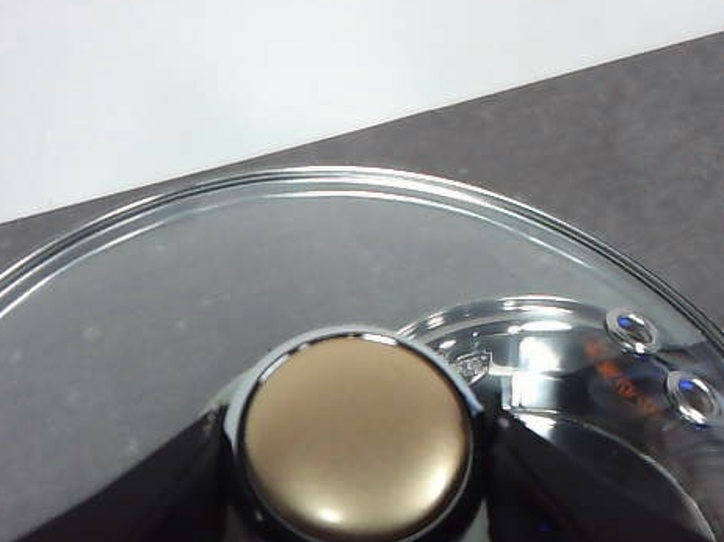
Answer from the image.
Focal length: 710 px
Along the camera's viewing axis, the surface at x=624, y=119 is 0.807 m out.
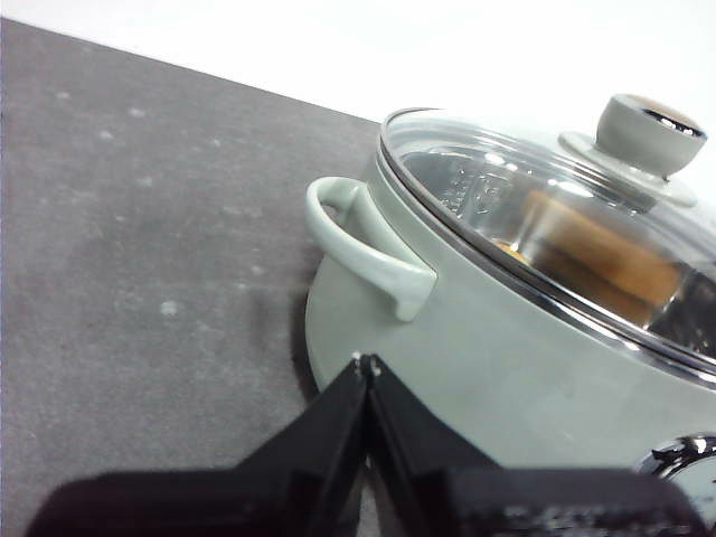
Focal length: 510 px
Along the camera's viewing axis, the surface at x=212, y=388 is 0.265 m out.
